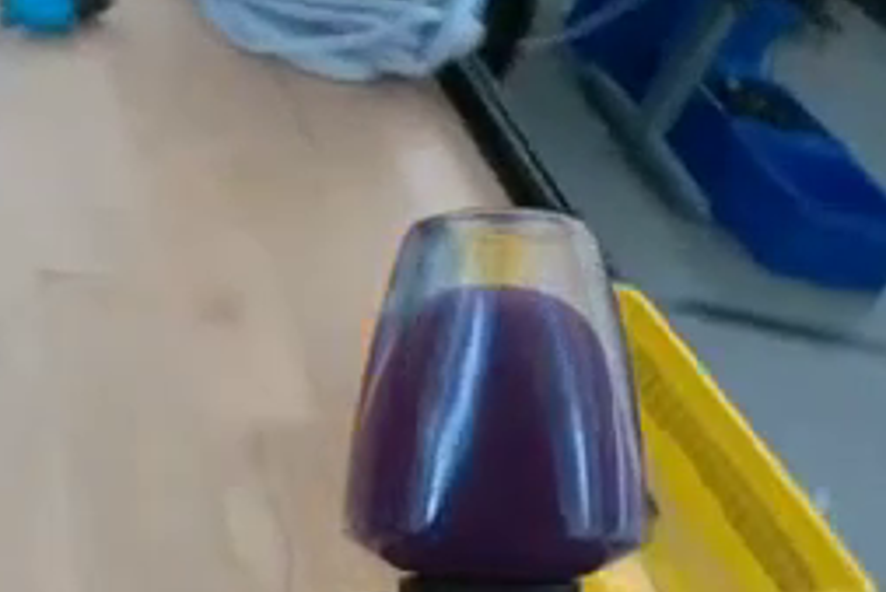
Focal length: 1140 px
1. Judging by the image, how wide do you think the purple bottle at [495, 492] is in cm?
2.3 cm
2. how long the purple bottle at [495, 492] in real life
Measure in cm.
3.2 cm
